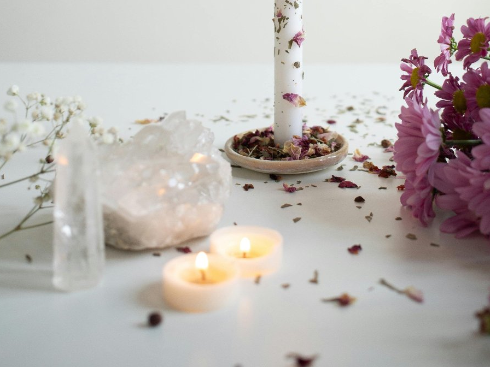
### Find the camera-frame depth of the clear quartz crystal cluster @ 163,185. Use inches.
19.8

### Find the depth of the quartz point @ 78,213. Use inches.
18.1

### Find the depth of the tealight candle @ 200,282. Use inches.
18.5

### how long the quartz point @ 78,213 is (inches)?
3.3

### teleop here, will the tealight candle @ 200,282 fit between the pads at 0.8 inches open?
No

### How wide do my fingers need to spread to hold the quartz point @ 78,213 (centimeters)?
2.3

